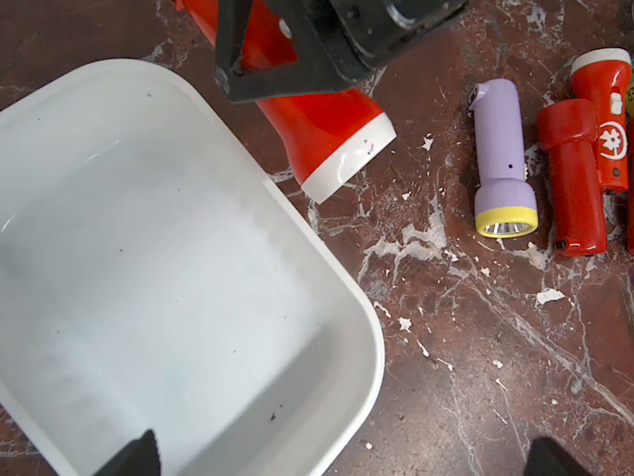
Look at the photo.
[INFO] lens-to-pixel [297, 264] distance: 29.6 centimetres
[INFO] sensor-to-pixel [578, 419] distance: 33.0 centimetres
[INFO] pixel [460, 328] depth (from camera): 32.6 centimetres
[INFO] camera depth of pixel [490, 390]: 32.1 centimetres
